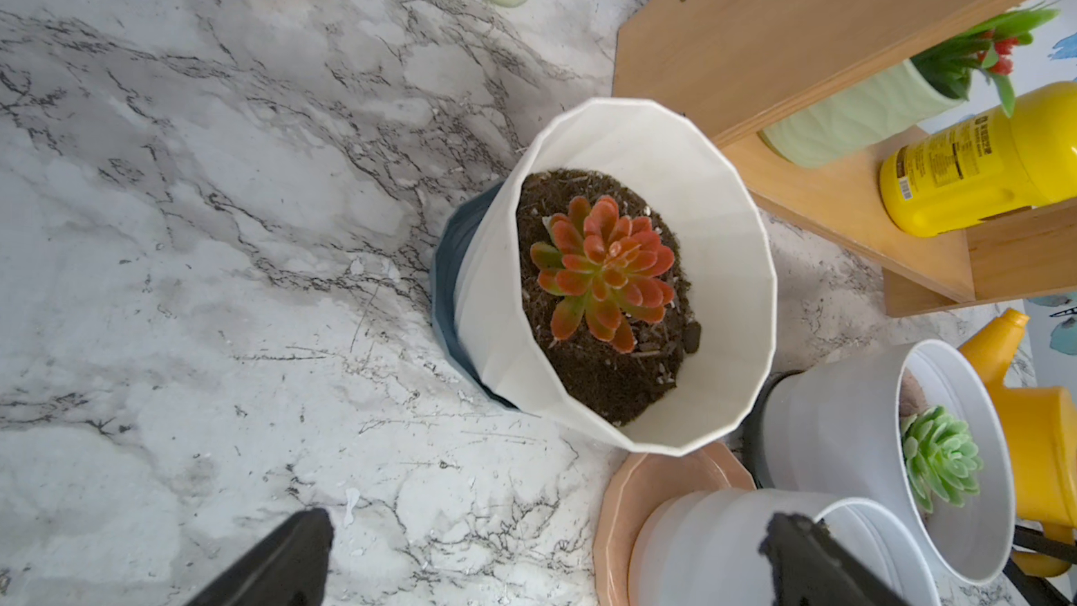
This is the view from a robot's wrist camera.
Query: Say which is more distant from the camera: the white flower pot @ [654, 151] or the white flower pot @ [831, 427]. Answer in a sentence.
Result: Comparing the white flower pot @ [831, 427] and the white flower pot @ [654, 151], the more distant object is the white flower pot @ [831, 427].
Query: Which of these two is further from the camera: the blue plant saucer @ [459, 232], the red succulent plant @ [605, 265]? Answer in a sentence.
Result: Ranking the blue plant saucer @ [459, 232] and the red succulent plant @ [605, 265] by depth, the farther comes out as the blue plant saucer.
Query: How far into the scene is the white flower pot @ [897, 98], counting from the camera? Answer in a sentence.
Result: The camera sees the white flower pot @ [897, 98] at a depth of 26.1 cm.
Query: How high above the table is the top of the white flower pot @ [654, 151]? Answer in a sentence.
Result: The top of the white flower pot @ [654, 151] is 12.2 cm above the table.
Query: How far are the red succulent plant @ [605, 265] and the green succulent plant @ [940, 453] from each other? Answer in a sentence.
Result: The straight-line distance between the red succulent plant @ [605, 265] and the green succulent plant @ [940, 453] is 25.4 cm.
